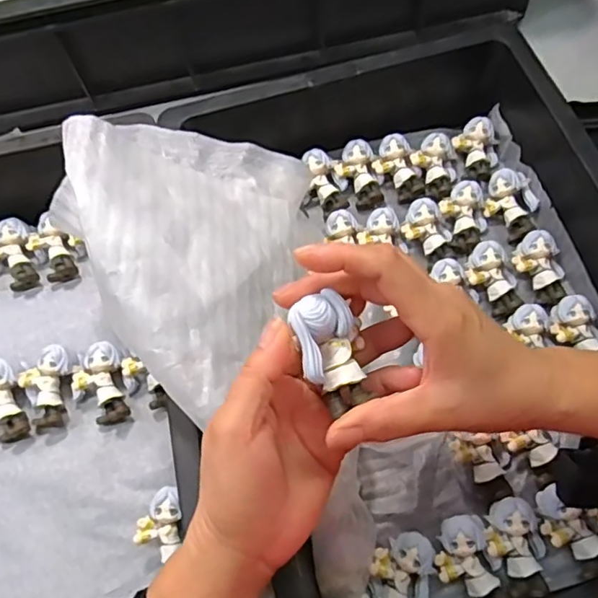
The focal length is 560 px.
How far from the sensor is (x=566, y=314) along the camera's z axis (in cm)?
42.3

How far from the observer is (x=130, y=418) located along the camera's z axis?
429 mm

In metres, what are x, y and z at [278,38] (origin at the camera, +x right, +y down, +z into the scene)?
(-0.018, -0.246, 0.559)

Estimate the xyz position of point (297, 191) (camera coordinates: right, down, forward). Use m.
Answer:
(0.000, -0.082, 0.443)

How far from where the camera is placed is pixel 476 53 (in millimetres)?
487

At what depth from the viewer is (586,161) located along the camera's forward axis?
41.4 cm

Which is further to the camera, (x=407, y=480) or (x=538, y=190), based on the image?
(x=538, y=190)

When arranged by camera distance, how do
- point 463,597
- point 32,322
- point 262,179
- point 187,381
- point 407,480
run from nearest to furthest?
1. point 187,381
2. point 463,597
3. point 407,480
4. point 262,179
5. point 32,322

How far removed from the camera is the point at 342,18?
554 mm

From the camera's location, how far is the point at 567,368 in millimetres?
279

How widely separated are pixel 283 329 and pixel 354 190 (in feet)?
0.92

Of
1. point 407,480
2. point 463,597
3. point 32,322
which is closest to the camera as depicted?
point 463,597

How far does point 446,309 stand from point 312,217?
0.27 meters

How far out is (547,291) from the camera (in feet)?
1.47

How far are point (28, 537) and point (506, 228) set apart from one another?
1.468ft

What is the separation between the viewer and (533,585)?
339 mm

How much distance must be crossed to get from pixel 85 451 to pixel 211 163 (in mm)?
234

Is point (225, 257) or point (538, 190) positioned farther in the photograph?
point (538, 190)

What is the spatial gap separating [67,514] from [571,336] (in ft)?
1.29

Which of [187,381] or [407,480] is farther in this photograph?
[407,480]

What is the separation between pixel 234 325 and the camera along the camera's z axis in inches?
13.62

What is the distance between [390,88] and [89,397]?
0.37 m

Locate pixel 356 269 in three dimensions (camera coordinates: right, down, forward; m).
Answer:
(0.027, -0.013, 0.259)
